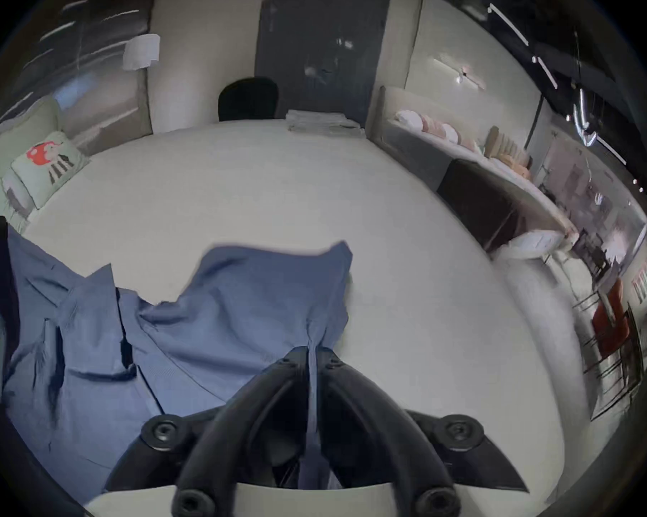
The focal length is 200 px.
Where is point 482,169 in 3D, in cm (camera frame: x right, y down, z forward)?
(116.1, -64.7, 109.3)

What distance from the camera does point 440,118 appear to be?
2.034 meters

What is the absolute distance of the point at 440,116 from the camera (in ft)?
6.649

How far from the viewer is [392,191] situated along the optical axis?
39.9 centimetres

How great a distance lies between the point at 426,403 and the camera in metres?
0.135

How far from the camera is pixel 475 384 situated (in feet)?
0.483

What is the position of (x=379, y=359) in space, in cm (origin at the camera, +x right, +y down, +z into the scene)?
(5.0, 8.9, 16.2)

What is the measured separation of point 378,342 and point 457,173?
1519 mm

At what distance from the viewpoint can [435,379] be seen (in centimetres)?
15.2

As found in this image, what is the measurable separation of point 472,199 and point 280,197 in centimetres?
132.7

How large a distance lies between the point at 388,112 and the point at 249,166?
245.3 cm

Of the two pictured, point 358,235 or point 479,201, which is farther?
point 479,201

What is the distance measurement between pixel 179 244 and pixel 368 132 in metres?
2.866

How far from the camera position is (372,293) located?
0.693 ft

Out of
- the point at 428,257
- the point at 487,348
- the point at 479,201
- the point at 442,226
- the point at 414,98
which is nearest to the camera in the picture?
the point at 487,348

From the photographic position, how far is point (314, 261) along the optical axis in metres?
0.203

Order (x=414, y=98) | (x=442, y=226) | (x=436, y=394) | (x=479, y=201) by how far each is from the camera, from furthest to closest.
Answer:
(x=414, y=98) > (x=479, y=201) > (x=442, y=226) > (x=436, y=394)

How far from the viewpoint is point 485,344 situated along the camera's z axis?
0.182 meters

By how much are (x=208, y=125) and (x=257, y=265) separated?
37.93 inches

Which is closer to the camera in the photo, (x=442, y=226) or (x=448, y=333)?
(x=448, y=333)

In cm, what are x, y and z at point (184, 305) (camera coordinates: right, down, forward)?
(-12.1, 4.1, 14.7)

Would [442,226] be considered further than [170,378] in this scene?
Yes

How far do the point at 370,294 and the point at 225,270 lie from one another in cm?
14.8
